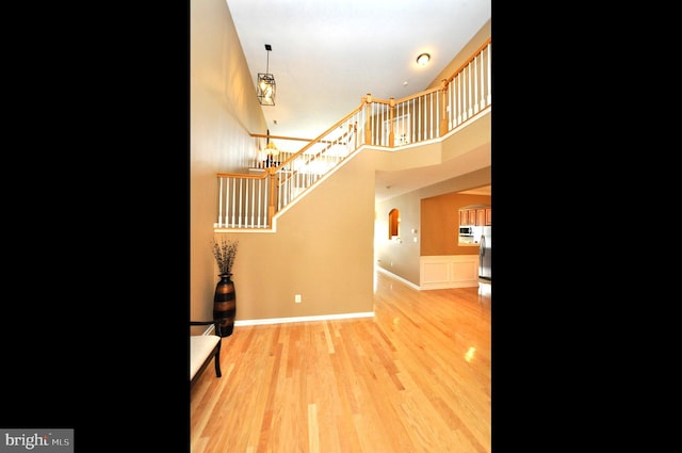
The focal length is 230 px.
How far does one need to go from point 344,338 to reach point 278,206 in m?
2.23

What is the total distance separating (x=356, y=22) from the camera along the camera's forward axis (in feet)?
12.9

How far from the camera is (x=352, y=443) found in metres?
1.56

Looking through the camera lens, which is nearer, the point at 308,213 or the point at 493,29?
the point at 493,29

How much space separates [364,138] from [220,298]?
3390 mm

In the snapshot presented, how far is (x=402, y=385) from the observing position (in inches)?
83.9

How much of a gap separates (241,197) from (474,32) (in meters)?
5.35

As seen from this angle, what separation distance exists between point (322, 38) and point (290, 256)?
400 cm

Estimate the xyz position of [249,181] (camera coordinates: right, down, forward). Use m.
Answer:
(-1.51, -0.74, 3.80)

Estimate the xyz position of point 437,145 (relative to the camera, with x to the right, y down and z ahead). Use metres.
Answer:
(1.56, -1.31, 3.71)

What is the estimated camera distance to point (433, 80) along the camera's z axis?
5.76 meters

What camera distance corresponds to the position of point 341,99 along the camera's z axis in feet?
20.0

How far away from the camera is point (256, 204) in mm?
4191

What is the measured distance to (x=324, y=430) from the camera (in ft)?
5.43

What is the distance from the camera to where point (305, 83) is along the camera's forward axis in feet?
17.8

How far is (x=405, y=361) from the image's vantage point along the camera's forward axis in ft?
8.23

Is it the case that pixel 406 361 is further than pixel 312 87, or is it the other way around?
pixel 312 87

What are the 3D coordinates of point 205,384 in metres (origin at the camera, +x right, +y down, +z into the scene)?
(-1.25, 1.45, 2.11)

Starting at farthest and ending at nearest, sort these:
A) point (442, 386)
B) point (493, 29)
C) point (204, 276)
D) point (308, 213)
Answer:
point (308, 213), point (204, 276), point (442, 386), point (493, 29)

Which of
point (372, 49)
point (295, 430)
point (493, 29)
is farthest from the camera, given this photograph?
point (372, 49)

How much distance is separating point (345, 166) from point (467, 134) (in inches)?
72.2

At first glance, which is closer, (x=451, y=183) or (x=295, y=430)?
(x=295, y=430)

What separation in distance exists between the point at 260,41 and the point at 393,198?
5.06m
